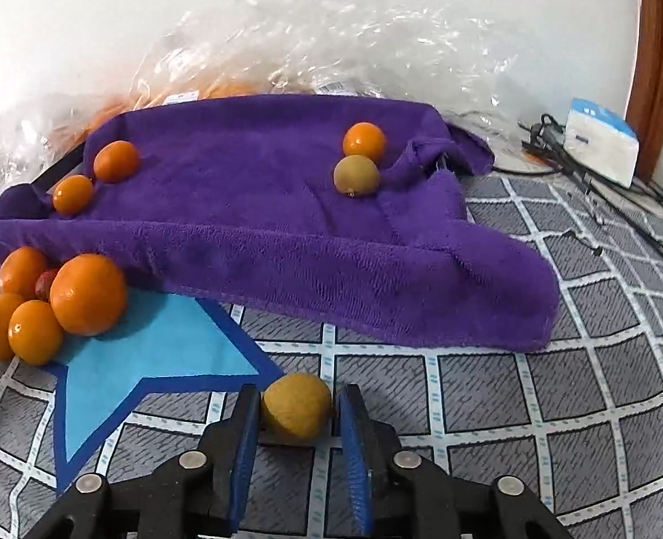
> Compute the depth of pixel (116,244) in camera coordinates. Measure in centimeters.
14.7cm
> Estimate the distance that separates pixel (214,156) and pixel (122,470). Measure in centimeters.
23.7cm
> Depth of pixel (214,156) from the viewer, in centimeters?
26.2cm
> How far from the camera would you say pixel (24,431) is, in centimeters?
9.9cm
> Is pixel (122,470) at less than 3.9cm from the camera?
no
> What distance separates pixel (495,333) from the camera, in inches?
5.2in
